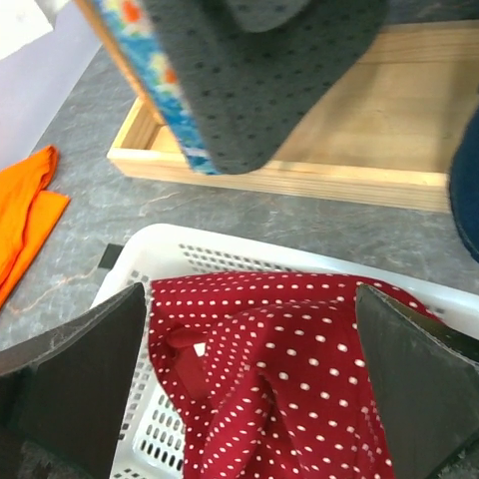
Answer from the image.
What lateral offset do the fingertips have to make up to be aligned with the skirt at column 295, row 379?
Right 2.8 centimeters
How far off is the skirt at column 295, row 379 from whoever took this picture?
24.2 centimeters
